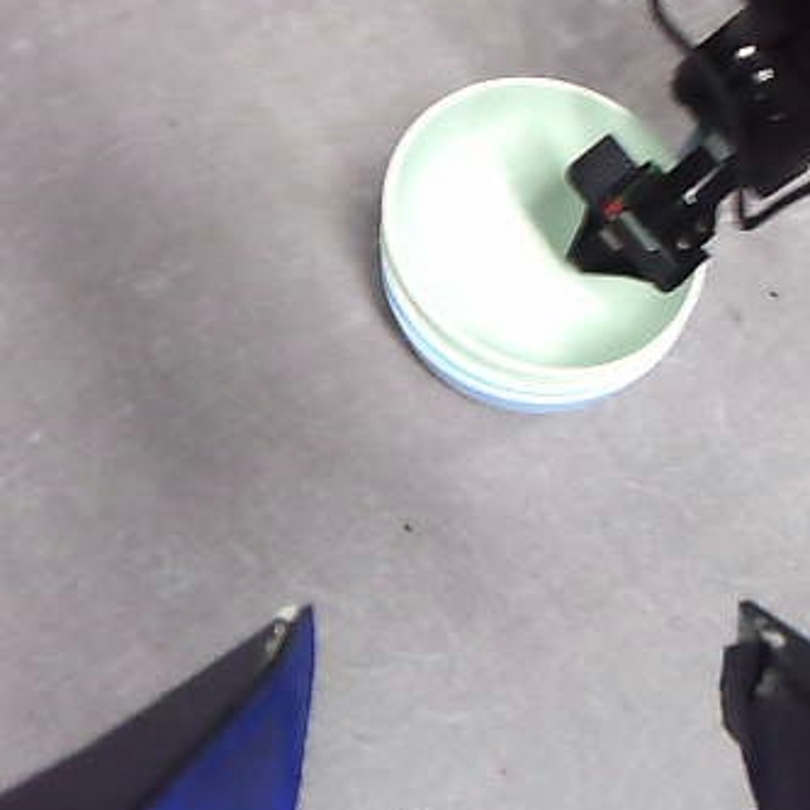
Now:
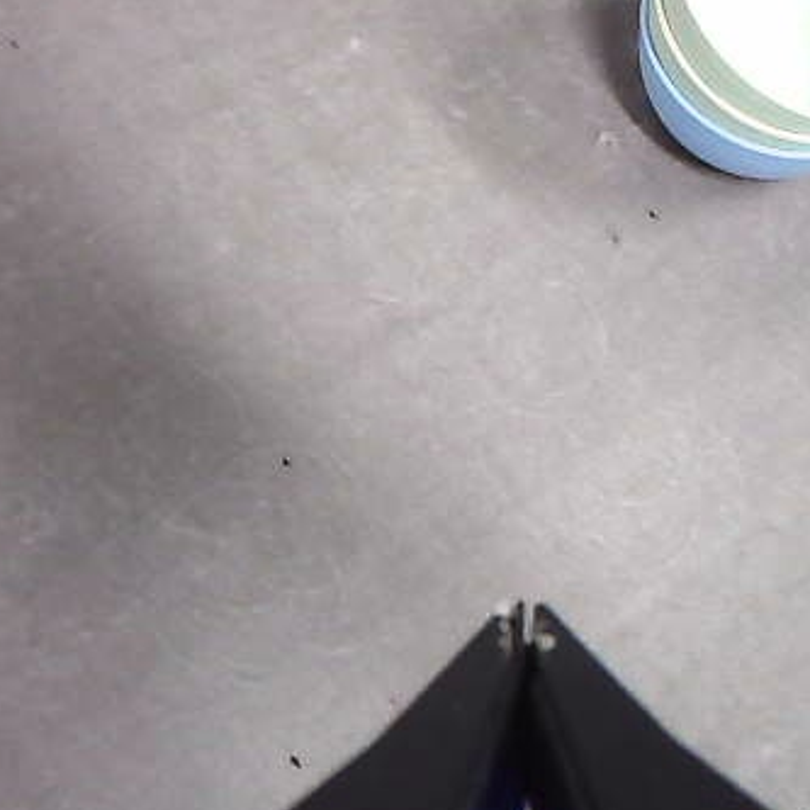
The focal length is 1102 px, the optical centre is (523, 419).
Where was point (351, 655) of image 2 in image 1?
[465, 722]
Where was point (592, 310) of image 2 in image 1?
[711, 387]
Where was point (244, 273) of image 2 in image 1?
[375, 343]
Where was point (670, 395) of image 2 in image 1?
[788, 474]
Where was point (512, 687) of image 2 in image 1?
on the gripper
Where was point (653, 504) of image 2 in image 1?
[769, 585]
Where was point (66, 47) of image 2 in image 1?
[219, 127]
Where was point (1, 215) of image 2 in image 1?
[153, 283]
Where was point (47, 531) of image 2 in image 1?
[182, 585]
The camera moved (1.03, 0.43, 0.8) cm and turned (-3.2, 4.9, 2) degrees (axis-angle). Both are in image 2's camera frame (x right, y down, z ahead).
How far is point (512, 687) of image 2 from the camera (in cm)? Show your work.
Match in image 1: it moves with the camera, so can't triangulate
Estimated depth: about 10.9 cm
